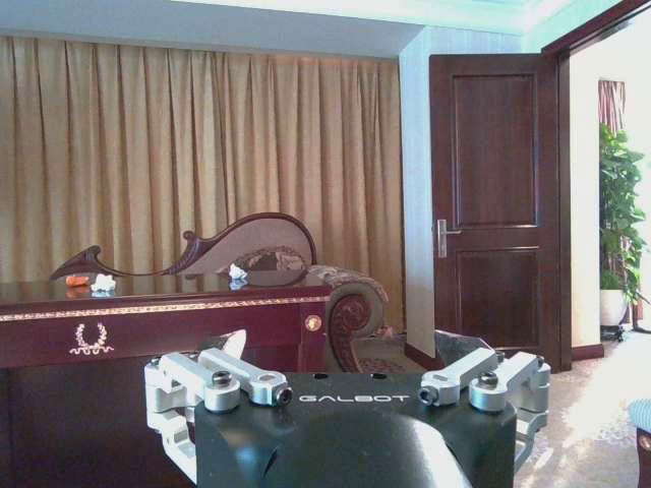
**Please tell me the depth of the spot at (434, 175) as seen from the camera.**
Approximately 2.45 m

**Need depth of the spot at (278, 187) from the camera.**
Approximately 3.18 m

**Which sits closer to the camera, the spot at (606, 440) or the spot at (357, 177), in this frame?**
The spot at (606, 440)

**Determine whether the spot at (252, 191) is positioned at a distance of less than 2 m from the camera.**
No

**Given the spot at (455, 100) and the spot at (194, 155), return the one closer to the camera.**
The spot at (455, 100)

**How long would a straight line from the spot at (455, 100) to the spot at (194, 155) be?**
Approximately 1.88 m

